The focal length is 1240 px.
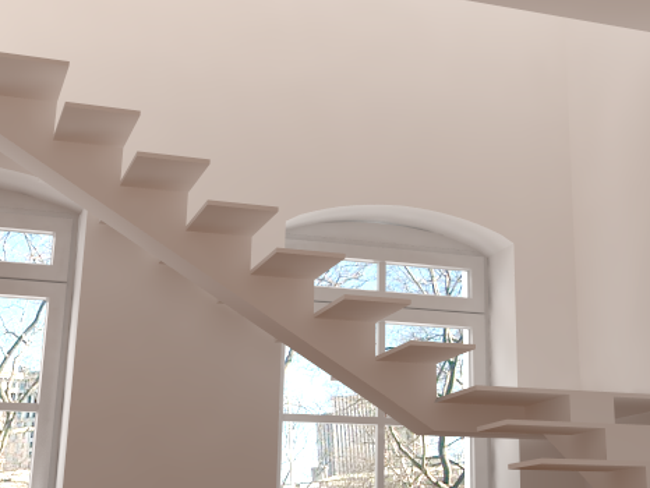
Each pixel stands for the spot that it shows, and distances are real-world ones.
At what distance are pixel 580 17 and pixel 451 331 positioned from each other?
11.6 feet

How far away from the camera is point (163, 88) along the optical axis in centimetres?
641

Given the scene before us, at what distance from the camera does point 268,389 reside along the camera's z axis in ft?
20.4

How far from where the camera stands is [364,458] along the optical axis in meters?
8.47

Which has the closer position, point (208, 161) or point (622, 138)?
point (208, 161)

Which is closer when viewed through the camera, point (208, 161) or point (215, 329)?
point (208, 161)

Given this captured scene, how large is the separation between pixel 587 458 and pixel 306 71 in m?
2.62

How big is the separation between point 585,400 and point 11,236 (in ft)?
13.7

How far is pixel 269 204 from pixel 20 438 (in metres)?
2.52

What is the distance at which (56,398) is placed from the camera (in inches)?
246

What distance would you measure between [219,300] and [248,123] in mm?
1153

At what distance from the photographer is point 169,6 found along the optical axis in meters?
6.52

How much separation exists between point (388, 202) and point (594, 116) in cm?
128

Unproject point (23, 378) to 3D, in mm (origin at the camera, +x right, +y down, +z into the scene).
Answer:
(-1851, 819, 7941)

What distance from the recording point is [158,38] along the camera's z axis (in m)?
6.46

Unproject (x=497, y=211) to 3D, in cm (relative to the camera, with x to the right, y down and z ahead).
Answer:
(96, -18, 682)

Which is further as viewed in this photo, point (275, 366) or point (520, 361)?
point (520, 361)

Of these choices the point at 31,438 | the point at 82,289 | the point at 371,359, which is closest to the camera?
the point at 371,359

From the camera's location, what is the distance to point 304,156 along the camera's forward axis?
21.5 feet

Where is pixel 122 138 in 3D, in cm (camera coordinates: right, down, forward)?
(-88, -46, 545)

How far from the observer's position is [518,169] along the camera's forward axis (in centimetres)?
693

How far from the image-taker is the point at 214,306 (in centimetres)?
623

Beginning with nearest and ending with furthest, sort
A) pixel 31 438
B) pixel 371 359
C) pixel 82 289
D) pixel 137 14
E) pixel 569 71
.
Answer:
1. pixel 371 359
2. pixel 82 289
3. pixel 137 14
4. pixel 569 71
5. pixel 31 438
